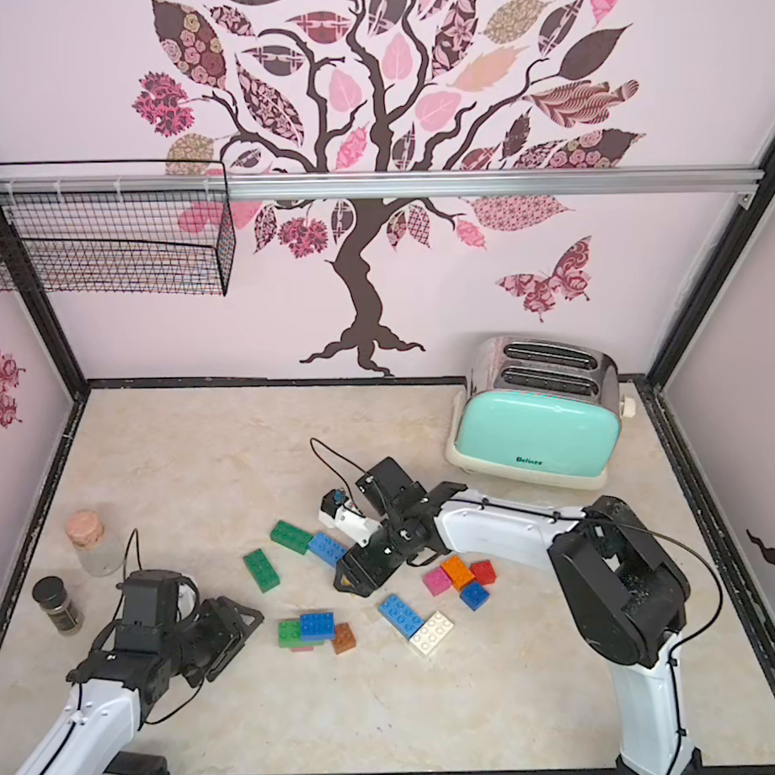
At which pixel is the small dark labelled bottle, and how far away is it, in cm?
(50, 591), 83.8 cm
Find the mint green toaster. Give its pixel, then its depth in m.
(544, 412), 0.957 m
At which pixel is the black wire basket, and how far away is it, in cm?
(164, 247), 83.2 cm
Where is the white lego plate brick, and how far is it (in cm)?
(430, 633), 88.6 cm
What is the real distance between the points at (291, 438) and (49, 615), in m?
0.49
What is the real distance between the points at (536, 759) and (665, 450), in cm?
62.9
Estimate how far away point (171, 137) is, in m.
0.90
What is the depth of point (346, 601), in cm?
93.2
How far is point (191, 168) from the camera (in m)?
0.94
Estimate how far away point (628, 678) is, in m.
0.58
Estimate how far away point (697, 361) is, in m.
1.19
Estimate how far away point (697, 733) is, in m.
0.82
